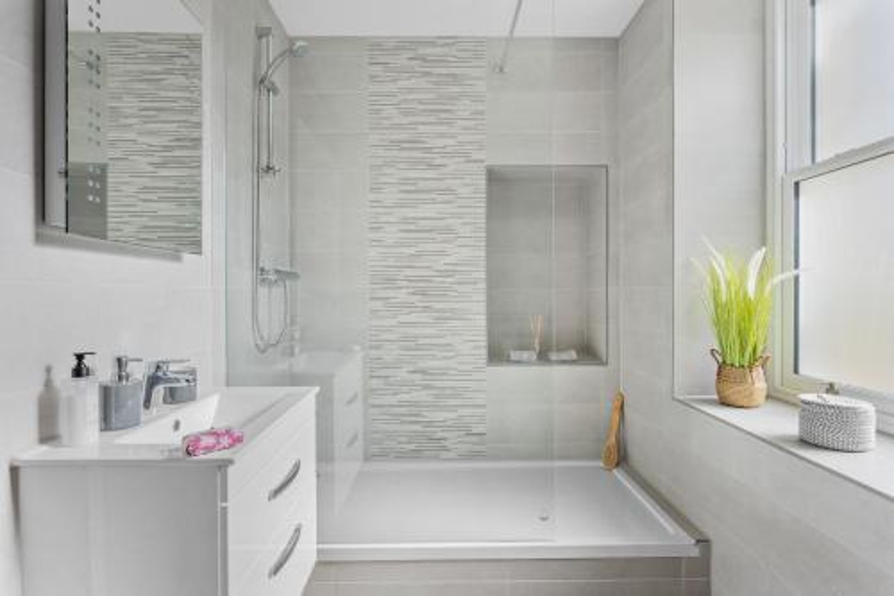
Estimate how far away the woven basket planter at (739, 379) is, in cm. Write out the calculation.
Endpoints: (718, 351), (719, 402)
True span ≈ 18.8 cm
Apparent span = √((719 − 718)² + (402 − 351)²) = 51 px
Focal length ≈ 520 px
Distance from the camera = focal length × true span ÷ apparent span = 520 × 18.8 ÷ 51 = 191.7 cm
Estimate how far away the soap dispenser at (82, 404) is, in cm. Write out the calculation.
Endpoints: (79, 351), (79, 444)
True span ≈ 17.3 cm
Apparent span = 444 − 351 = 93 px
Distance from the camera = focal length × true span ÷ apparent span = 520 × 17.3 ÷ 93 = 96.7 cm
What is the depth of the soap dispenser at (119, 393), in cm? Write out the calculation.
Endpoints: (121, 355), (121, 430)
True span ≈ 15.6 cm
Apparent span = 430 − 355 = 75 px
Distance from the camera = focal length × true span ÷ apparent span = 520 × 15.6 ÷ 75 = 108.2 cm
